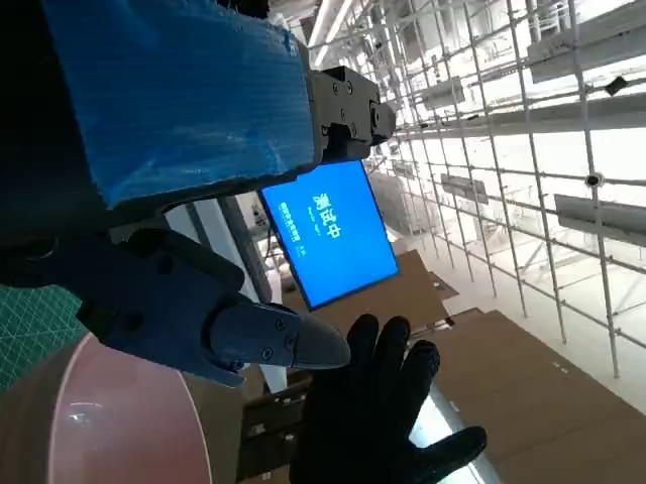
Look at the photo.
How far is the blue screen at 332,237 from me, looking through this camera in m? Reply in plain English.
About 1.28 m from the camera.
Need the farther of the spot at pixel 297,208 and the spot at pixel 548,219 from the camera. Reply in plain English.
The spot at pixel 548,219, it's more distant.
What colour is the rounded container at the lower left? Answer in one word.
Pink
4 m — is the spot at pixel 627,259 closer than that to the camera?
Yes
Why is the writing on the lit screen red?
The writing on the screen is actually white, not red.
What distance separates the spot at pixel 434,324 from the camera in m? Reply in plain English.
Its depth is about 3.47 m.
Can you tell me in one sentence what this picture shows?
A tilted view from a robot gripper shows its dark jaws, a black hand-like shape, a lit screen with Chinese text, a pink container and a white grid structure in a bright indoor space.
